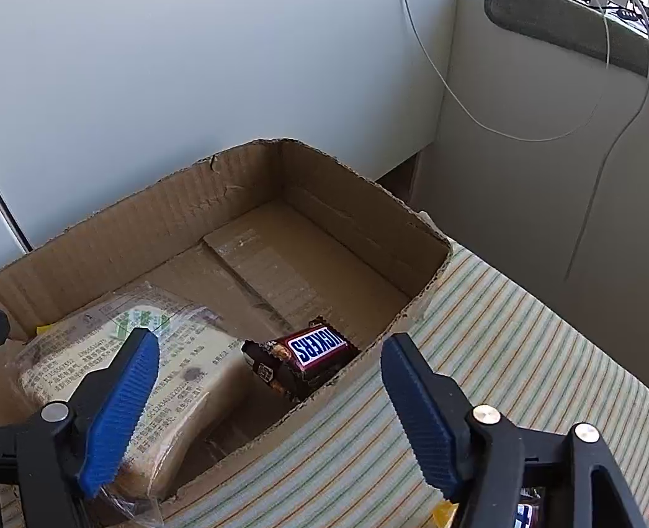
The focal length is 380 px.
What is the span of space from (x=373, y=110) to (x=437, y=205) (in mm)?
315

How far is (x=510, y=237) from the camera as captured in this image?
2.040 feet

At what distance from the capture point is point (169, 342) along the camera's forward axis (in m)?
0.17

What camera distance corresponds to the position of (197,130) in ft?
0.93

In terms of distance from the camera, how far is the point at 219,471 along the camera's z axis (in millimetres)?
136

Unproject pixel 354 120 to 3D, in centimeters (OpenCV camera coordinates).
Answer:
(4.0, -17.1, 43.7)

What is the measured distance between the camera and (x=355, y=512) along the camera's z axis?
172mm

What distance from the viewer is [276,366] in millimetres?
173

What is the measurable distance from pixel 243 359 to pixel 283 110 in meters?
0.25

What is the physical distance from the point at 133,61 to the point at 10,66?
8.6 cm

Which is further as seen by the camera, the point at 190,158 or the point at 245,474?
the point at 190,158

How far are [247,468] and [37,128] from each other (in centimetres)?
24.1

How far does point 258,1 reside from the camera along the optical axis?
9.79 inches

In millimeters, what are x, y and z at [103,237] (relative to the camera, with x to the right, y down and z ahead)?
(-146, -16, 222)

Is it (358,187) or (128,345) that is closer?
(128,345)

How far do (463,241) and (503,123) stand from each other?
253 millimetres

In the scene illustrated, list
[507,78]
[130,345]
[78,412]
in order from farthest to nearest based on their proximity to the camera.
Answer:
1. [507,78]
2. [130,345]
3. [78,412]

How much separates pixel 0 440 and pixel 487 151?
2.179 ft

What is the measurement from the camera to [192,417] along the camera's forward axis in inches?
5.66

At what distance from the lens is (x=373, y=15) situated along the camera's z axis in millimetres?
352

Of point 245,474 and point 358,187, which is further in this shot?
point 358,187

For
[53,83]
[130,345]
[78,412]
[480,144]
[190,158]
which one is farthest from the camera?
[480,144]

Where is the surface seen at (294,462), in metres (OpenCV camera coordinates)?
(-0.013, 0.108, 0.188)
